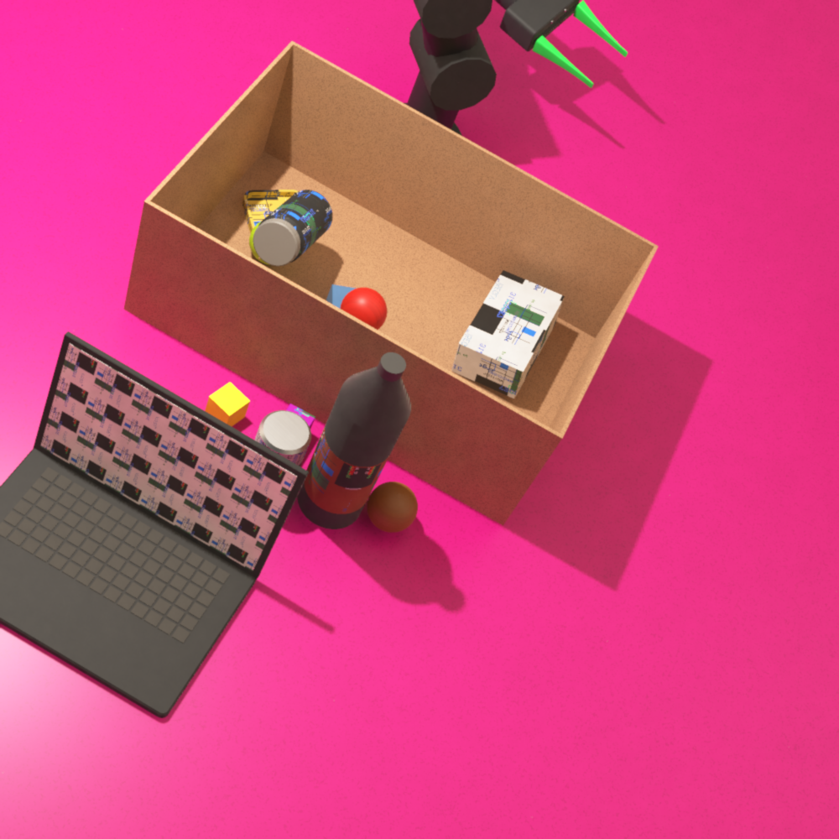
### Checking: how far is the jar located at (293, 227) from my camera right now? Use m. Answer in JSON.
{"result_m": 1.85}

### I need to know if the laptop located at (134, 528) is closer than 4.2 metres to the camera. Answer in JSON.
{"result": true}

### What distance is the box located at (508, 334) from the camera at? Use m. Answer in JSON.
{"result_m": 1.98}

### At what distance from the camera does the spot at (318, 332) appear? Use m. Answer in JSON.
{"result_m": 1.76}

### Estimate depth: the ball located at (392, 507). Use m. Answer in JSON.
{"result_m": 1.77}

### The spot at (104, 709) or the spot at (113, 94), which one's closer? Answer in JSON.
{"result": "spot at (104, 709)"}

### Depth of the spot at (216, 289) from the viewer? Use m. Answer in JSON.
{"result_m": 1.78}

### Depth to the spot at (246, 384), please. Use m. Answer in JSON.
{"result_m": 1.88}

